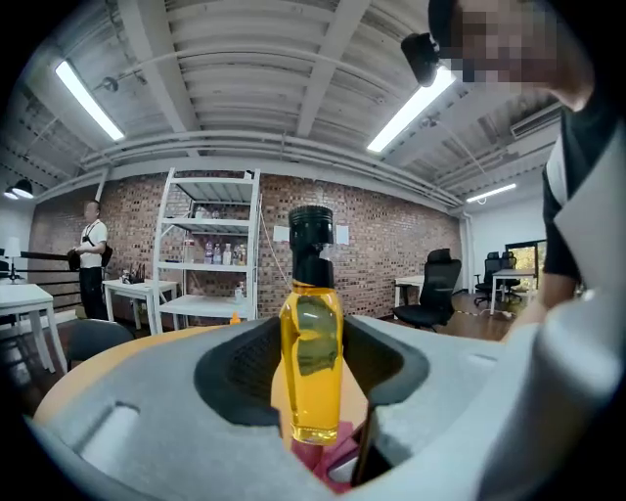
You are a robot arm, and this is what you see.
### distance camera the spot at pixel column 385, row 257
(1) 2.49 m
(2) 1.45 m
(1) 2.49 m

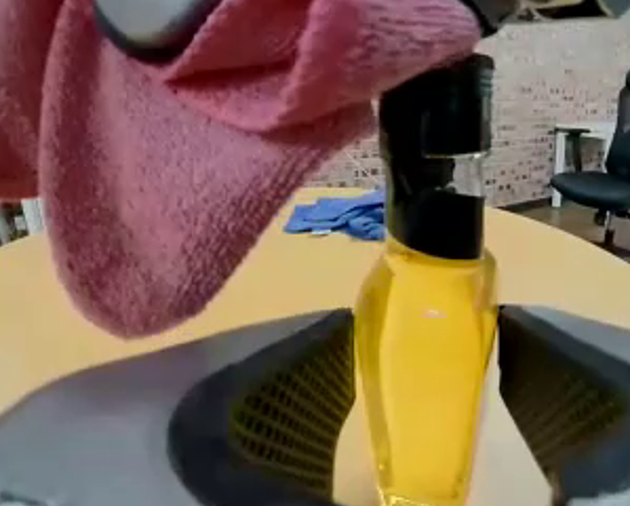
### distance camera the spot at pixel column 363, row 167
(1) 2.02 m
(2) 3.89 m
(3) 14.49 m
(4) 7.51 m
(1) 2.02 m

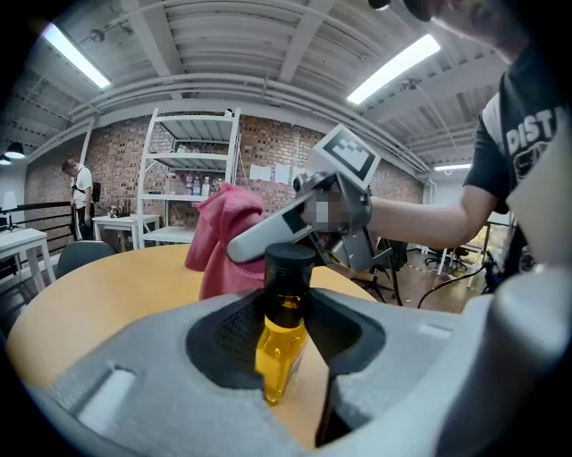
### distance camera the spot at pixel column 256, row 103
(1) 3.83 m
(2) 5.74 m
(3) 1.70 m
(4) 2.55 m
(3) 1.70 m

